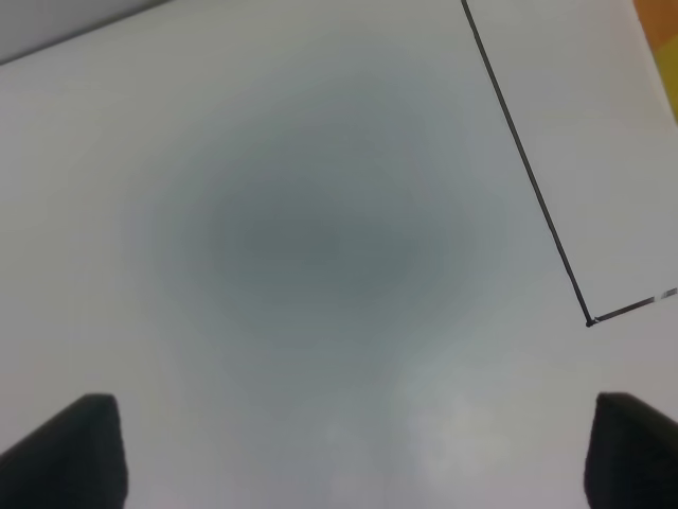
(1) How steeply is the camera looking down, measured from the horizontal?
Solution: 87°
